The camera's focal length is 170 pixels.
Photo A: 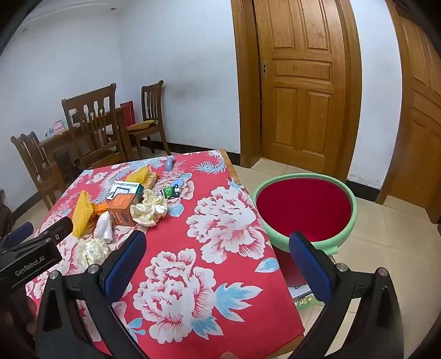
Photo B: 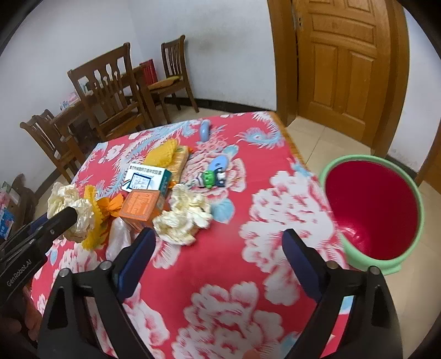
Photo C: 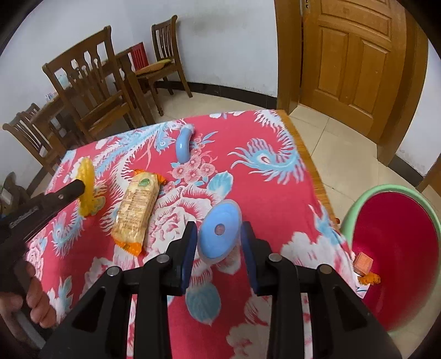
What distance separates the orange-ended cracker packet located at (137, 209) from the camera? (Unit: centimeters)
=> 16.6
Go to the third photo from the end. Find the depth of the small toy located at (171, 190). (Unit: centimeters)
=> 34.5
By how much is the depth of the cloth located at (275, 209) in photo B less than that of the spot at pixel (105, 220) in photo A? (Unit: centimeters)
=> 5.0
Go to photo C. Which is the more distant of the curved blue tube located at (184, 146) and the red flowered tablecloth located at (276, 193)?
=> curved blue tube
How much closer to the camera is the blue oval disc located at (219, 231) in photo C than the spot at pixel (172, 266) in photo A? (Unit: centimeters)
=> 8.5
